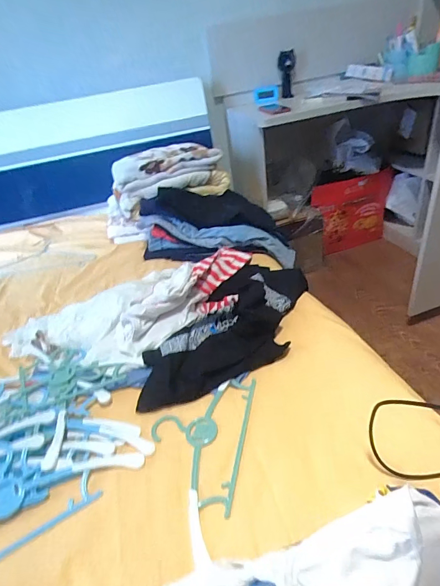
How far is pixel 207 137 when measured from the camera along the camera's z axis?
167.2 cm

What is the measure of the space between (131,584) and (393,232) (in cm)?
192.7

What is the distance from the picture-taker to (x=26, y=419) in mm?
621

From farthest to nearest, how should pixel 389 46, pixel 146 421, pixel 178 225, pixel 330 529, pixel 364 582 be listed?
pixel 389 46 → pixel 178 225 → pixel 146 421 → pixel 330 529 → pixel 364 582

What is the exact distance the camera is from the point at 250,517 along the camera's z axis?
0.47m

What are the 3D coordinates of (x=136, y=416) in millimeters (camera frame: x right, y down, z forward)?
(-150, 222, 634)

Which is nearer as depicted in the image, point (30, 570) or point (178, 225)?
point (30, 570)

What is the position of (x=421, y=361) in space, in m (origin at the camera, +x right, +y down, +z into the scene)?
(0.703, 0.239, 1.227)

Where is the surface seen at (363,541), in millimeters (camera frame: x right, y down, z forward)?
(157, 273, 386)

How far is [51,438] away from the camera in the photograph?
0.58m

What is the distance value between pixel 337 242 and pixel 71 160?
134.4cm

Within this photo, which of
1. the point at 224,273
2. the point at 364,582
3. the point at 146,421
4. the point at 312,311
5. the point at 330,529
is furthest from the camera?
the point at 224,273

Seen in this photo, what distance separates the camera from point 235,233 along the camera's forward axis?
3.525 feet

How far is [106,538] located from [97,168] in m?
1.44

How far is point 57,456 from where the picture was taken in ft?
1.88

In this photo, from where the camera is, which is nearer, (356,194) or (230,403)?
(230,403)

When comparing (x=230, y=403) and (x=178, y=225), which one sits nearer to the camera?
(x=230, y=403)

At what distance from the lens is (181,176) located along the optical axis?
4.104 ft

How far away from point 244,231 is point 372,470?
0.73 meters

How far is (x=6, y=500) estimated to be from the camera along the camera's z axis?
0.52 metres

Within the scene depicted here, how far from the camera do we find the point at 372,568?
1.230ft

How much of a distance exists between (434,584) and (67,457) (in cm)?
51.2

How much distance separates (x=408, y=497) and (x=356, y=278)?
1417 mm
